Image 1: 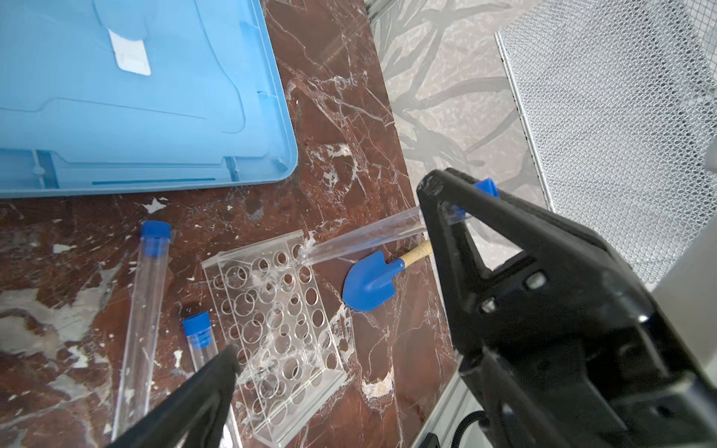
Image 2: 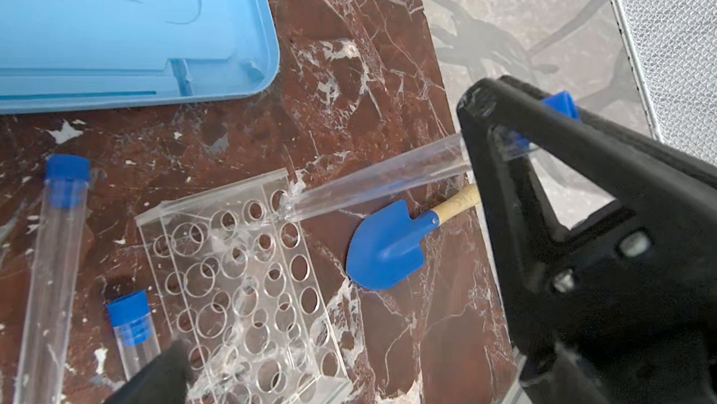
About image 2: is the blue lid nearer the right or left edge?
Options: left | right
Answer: left
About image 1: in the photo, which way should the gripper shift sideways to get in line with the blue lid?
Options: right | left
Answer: left
